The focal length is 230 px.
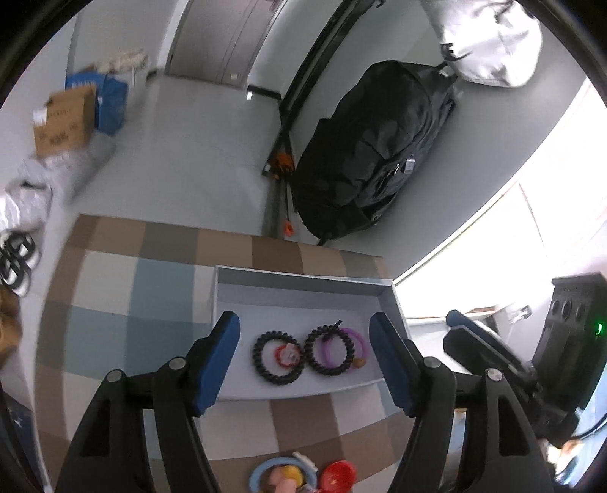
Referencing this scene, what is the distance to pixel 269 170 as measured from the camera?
1033mm

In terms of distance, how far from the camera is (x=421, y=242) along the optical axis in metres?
0.41

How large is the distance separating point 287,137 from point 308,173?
0.91 m

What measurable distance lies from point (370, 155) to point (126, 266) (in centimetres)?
40.2

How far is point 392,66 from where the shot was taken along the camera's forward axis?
0.32m

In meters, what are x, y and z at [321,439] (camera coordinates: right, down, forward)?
(0.017, 0.169, 0.170)

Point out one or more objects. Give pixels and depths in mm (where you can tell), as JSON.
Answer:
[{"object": "purple bangle", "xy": [360, 339]}, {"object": "red badge", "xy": [340, 474]}, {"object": "blue ring toy", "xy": [281, 474]}, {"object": "grey open box", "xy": [304, 283], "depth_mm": 204}, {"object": "small red clip", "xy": [288, 355], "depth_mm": 206}, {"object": "black coil band", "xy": [262, 364]}]

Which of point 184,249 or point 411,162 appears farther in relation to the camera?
point 411,162

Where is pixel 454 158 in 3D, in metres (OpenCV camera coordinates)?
(0.284, -0.188, 0.341)

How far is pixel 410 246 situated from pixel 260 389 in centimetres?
38.8

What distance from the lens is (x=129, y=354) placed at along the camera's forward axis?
143mm

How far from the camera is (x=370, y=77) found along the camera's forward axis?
36.9 cm

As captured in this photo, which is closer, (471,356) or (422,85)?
(471,356)

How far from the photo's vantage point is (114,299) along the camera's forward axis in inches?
6.26

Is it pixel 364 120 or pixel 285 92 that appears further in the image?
pixel 285 92

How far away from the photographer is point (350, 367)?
226 millimetres

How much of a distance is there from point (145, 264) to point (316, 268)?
19.9cm

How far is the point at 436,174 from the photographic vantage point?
15.01 inches
